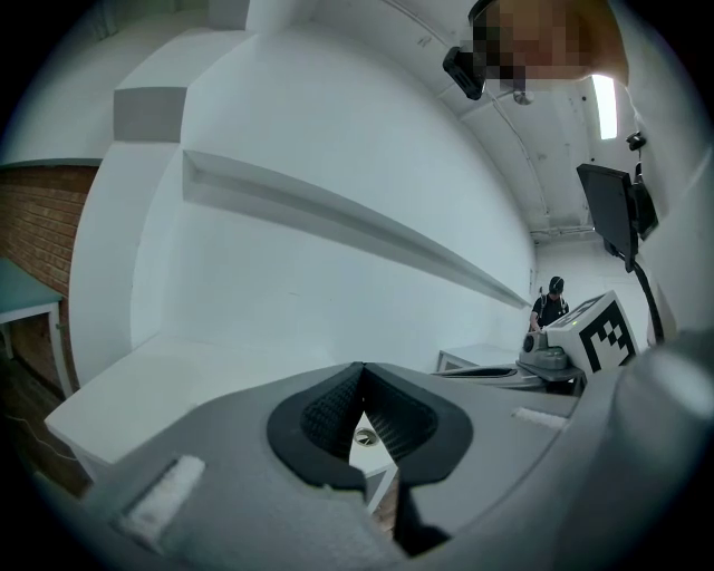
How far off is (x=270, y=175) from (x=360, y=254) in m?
0.545

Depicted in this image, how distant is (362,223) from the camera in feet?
2.809

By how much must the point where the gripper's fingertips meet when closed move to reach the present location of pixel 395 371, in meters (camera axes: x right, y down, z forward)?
(0.016, 0.003, -0.011)

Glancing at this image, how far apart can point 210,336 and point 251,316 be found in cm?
20.1

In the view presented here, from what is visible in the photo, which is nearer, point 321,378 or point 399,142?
point 321,378

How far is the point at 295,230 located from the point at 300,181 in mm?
215

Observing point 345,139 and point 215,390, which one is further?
point 345,139

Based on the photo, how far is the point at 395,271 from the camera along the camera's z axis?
0.977 m

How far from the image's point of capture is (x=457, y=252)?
1.056m

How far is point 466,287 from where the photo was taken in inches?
55.42

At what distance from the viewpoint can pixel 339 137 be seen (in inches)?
23.88

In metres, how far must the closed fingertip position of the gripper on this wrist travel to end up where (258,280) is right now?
0.681

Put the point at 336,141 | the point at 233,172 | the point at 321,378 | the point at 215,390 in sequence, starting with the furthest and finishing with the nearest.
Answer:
the point at 336,141
the point at 233,172
the point at 215,390
the point at 321,378

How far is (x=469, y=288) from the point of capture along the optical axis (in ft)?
4.708

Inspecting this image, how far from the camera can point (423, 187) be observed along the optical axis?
868 mm

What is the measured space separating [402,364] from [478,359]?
0.657 metres

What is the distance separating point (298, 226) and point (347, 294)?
0.399 m

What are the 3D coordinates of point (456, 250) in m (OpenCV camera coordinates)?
(0.676, -0.231, 1.047)

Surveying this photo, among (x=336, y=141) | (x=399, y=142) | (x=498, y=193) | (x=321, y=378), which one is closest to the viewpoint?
(x=321, y=378)

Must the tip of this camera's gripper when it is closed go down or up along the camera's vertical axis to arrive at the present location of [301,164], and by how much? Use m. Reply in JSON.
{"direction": "up", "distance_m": 0.508}

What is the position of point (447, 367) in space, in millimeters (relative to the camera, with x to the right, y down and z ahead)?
(736, 688, 1203)

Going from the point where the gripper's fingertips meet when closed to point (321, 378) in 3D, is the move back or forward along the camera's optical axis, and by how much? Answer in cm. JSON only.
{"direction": "back", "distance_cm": 1.9}

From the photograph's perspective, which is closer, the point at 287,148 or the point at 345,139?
the point at 287,148

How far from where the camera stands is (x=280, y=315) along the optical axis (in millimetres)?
689

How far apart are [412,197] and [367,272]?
472mm

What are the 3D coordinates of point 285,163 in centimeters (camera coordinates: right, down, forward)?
(-26.9, -44.5, 51.3)

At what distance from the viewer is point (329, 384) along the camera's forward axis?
0.278 ft
